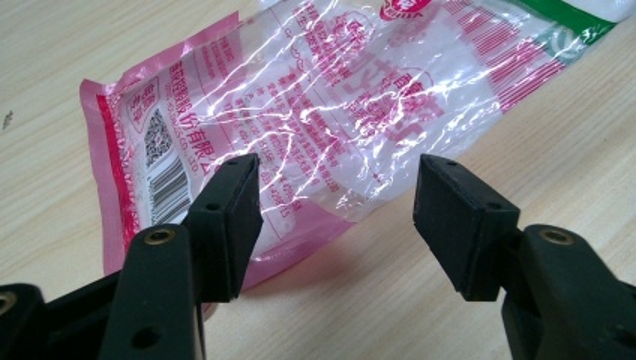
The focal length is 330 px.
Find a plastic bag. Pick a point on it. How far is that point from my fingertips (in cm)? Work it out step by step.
Where the fingertips would meet: at (346, 186), depth ≈ 11.2 cm
Plastic bag: at (342, 86), depth ≈ 14.1 cm
Ahead = object depth − fingertip depth = 14.1 − 11.2 = 2.9 cm
Right of the fingertips ≈ 0.1 cm
Down from the fingertips ≈ -4.3 cm
Straight-line distance = √(ahead² + right² + down²) = √(2.9² + 0.1² + (-4.3)²) = 5.2 cm
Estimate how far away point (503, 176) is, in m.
0.147
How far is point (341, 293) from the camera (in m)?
0.135
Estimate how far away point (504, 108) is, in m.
0.120
